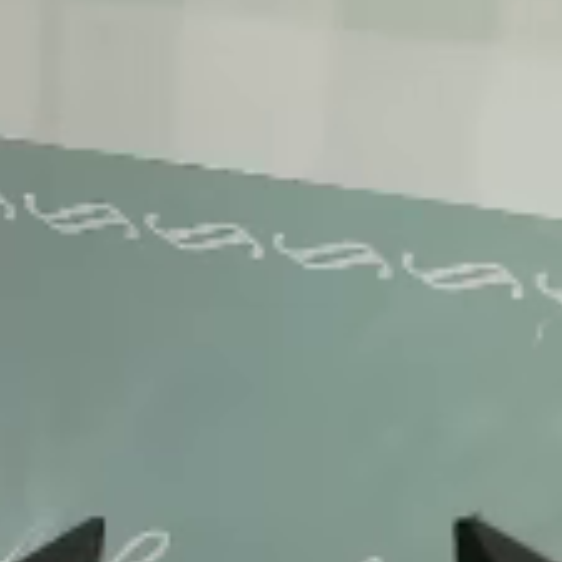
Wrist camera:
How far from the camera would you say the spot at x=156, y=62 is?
30.0 cm
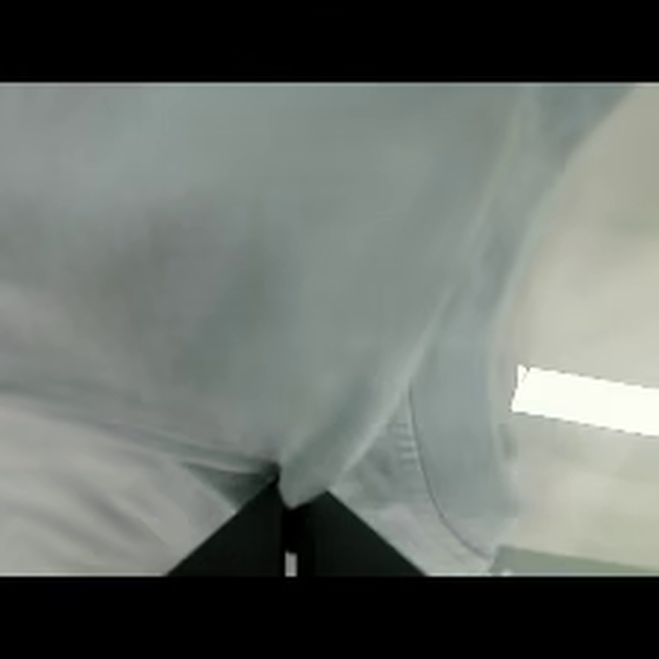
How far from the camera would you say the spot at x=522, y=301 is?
17.5 cm
